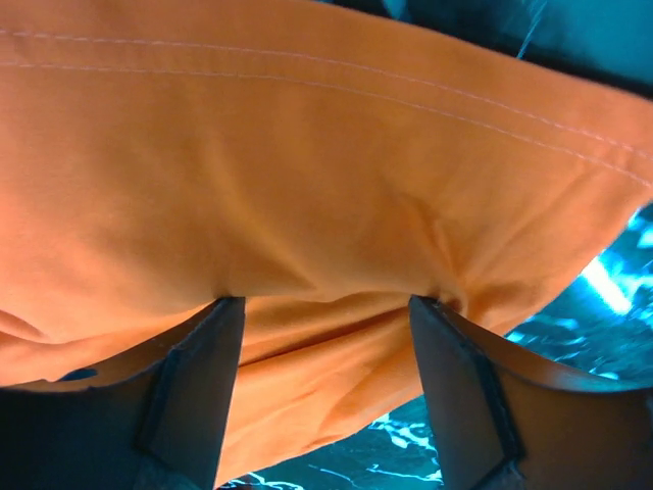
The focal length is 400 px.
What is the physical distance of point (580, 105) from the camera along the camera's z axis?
9.8 cm

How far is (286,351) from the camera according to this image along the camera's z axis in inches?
6.62

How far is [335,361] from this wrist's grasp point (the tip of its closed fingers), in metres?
0.034

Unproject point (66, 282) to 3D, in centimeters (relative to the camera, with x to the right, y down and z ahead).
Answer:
(-8.6, 1.1, 12.9)

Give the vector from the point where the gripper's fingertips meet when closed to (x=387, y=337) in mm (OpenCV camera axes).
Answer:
(24, 16, 11)

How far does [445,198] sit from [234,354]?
0.084 m

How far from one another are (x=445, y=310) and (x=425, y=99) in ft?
0.200

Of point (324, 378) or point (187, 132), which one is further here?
point (324, 378)

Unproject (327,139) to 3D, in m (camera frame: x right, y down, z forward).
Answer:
(-0.001, -0.029, 0.105)

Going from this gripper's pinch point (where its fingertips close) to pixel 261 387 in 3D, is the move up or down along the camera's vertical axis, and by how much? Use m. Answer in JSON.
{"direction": "down", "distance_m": 0.041}

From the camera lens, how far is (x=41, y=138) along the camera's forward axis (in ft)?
0.331

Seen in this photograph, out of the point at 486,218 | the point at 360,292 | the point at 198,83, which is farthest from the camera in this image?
the point at 360,292

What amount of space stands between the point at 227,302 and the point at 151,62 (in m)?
0.073

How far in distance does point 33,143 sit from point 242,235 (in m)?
0.059

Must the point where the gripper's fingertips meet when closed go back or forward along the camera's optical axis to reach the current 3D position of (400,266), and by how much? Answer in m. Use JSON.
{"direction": "back", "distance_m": 0.021}

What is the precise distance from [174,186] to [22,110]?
0.127 feet

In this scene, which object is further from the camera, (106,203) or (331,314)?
(331,314)

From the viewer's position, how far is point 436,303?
129 millimetres

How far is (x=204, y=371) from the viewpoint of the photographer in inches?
4.02

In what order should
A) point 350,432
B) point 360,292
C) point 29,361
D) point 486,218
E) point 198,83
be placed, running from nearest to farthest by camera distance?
point 198,83
point 486,218
point 360,292
point 29,361
point 350,432

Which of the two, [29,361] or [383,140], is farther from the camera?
[29,361]

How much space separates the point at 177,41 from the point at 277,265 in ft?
0.226

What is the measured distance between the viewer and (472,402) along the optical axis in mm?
86

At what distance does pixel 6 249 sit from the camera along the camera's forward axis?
0.120 metres

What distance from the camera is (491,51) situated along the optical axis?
0.091m

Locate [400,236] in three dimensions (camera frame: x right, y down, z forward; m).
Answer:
(0.021, -0.004, 0.122)

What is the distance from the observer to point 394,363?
170mm
